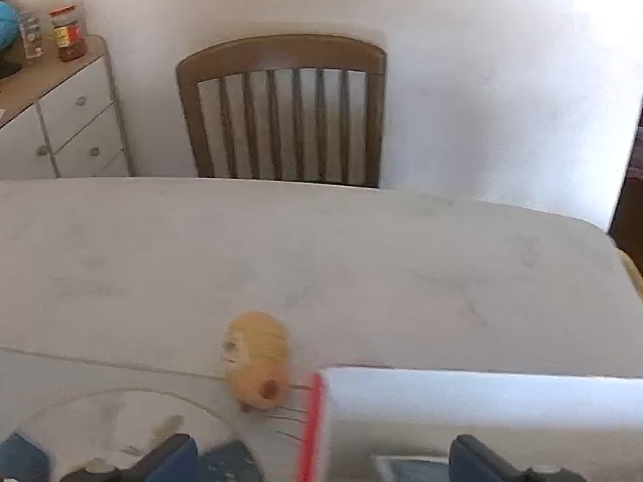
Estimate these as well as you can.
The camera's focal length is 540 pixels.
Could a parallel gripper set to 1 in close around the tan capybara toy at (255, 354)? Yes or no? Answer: No.
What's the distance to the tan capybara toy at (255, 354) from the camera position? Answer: 15.0 in.
